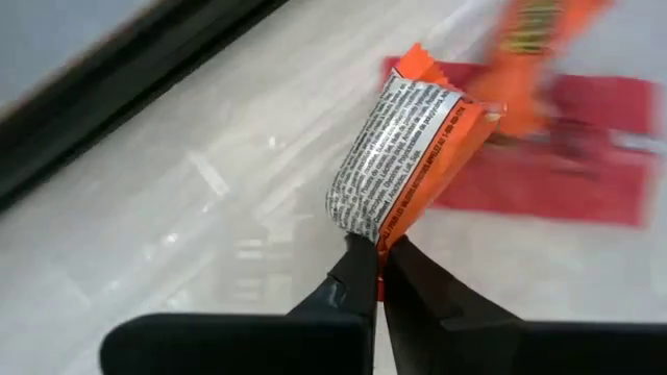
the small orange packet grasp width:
0.03 metres.
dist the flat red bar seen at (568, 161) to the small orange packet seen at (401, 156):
0.08 metres.
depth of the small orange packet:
0.09 metres.
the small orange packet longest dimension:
0.05 metres.
